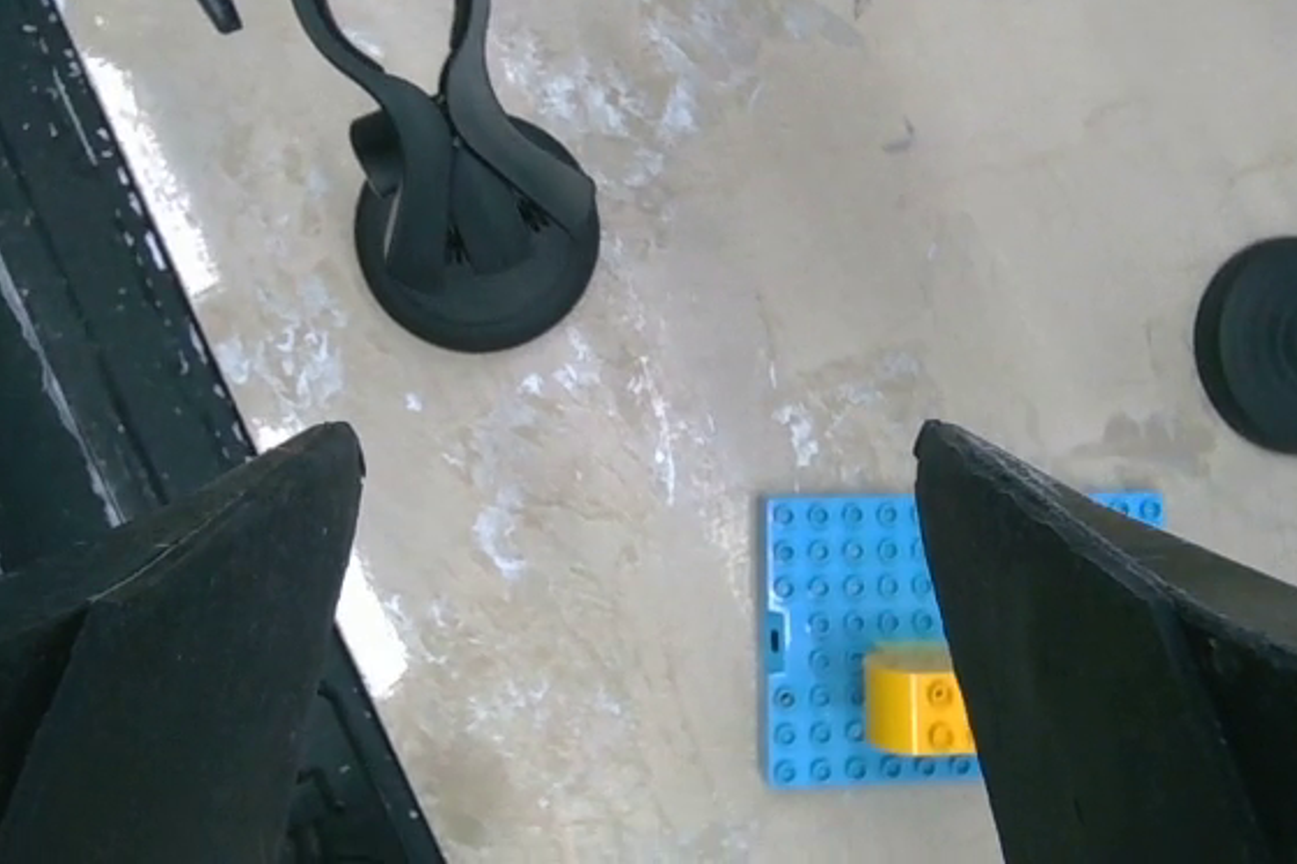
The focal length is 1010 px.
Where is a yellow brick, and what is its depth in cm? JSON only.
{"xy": [916, 707], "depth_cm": 39.4}
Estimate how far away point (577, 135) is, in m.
0.474
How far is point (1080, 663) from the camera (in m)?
0.095
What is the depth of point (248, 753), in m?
0.110
